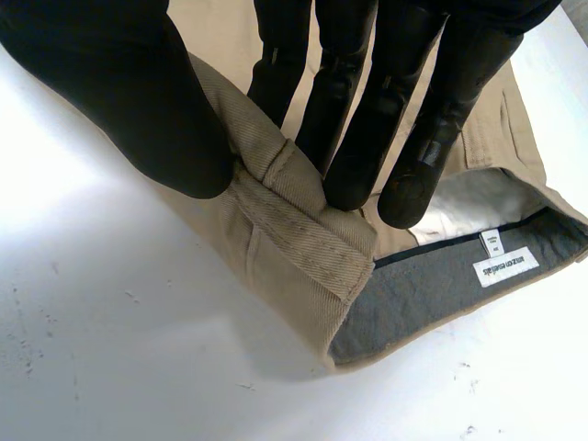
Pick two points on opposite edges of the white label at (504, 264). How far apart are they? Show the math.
Physical size ~ 1.6 cm
Edges: (501, 254), (510, 277)
Size in pixels = sqrt((510 - 501)**2 + (277 - 254)**2) = 25 px
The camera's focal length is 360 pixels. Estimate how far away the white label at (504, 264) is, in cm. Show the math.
Distance = focal length * physical size / size in pixels = 360 * 1.6 / 25 = 23.0 cm
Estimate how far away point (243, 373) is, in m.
0.165
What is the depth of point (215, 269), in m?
0.178
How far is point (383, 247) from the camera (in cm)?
21.3
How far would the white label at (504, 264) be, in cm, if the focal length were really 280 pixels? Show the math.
Distance = focal length * physical size / size in pixels = 280 * 1.6 / 25 = 17.9 cm
